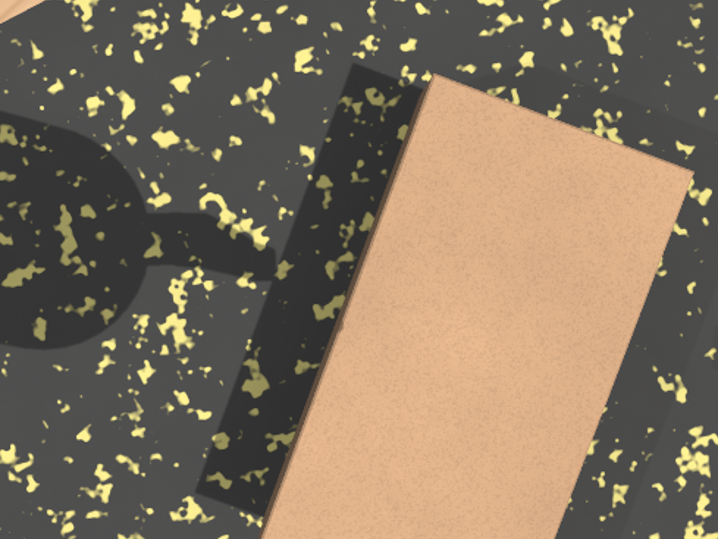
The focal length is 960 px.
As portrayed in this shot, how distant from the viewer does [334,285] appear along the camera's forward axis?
0.386m

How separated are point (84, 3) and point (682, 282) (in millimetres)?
263

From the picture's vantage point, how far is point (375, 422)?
12.51 inches

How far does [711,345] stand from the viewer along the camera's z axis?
388 millimetres

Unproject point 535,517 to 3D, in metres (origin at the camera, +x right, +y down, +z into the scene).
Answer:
(0.058, 0.082, 0.320)

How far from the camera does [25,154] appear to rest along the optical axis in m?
0.382

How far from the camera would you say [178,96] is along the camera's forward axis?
38.0 centimetres

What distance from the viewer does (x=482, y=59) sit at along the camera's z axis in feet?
1.245

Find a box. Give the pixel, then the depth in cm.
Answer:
(469,354), 31.6 cm

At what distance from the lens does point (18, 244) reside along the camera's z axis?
0.385m

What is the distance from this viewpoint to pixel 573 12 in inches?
14.89

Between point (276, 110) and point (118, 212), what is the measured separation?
75 mm

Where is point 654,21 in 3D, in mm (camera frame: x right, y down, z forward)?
(118, -99, 379)
